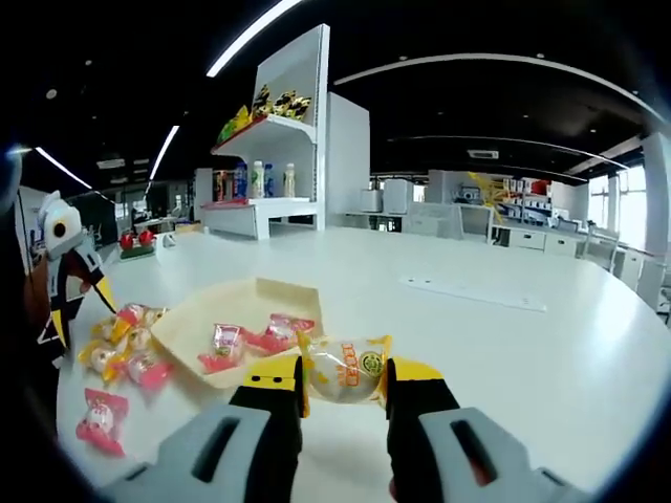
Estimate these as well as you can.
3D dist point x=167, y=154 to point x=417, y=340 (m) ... 5.86
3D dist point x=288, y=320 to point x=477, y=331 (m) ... 0.23
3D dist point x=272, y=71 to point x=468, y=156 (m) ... 4.82
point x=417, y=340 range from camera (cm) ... 23
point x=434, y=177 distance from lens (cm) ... 510
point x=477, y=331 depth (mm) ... 232
